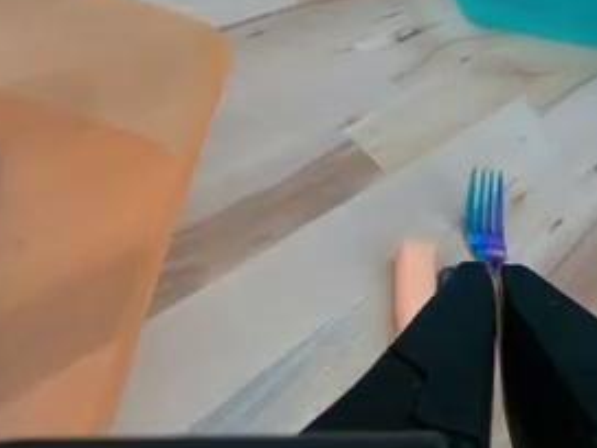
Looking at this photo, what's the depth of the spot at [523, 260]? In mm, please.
378 mm

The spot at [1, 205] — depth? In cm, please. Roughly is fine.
30 cm

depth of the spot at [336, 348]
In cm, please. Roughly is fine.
31 cm

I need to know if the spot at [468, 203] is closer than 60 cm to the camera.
yep

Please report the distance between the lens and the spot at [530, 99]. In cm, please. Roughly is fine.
48 cm

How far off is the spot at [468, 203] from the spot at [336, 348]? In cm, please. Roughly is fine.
13 cm

